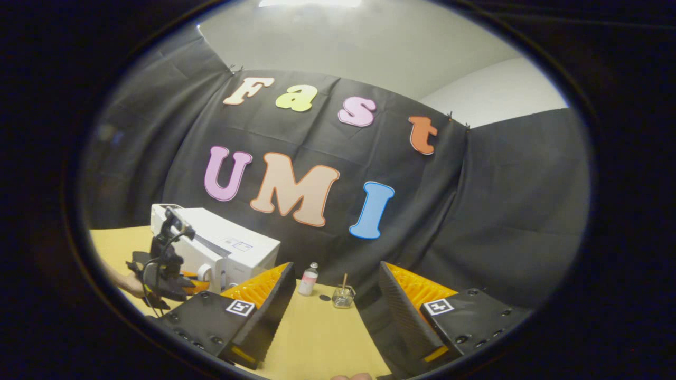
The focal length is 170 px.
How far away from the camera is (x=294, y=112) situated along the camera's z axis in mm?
775

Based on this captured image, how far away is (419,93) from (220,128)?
2.194 m

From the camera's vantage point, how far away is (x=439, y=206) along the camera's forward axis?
31.79 inches

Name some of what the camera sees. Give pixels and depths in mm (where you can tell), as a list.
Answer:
- glass (343, 296)
- microwave (227, 250): 375 mm
- small white bottle (308, 279): 612 mm

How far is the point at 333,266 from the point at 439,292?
31.03 inches

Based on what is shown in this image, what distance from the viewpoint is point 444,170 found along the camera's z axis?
0.794 metres

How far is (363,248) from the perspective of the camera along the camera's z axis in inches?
31.24

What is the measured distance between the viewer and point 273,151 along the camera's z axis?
2.469ft

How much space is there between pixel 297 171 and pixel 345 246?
468mm

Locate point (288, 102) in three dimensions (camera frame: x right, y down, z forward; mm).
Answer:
(-280, -572, 778)

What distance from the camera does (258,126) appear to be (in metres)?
0.746

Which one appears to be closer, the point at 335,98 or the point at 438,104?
the point at 335,98

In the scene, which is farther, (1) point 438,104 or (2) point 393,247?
(1) point 438,104

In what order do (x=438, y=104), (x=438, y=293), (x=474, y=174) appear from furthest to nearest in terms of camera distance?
(x=438, y=104) > (x=474, y=174) > (x=438, y=293)

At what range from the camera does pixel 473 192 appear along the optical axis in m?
0.662

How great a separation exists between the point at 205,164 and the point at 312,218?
26.82 inches

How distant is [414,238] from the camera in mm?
813

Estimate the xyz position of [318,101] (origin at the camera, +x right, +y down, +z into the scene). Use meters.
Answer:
(-0.113, -0.570, 0.795)
